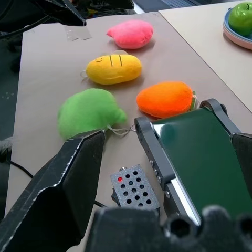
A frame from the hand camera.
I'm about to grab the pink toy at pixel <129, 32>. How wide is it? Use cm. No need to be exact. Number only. 10
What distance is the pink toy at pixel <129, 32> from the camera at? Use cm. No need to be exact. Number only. 45
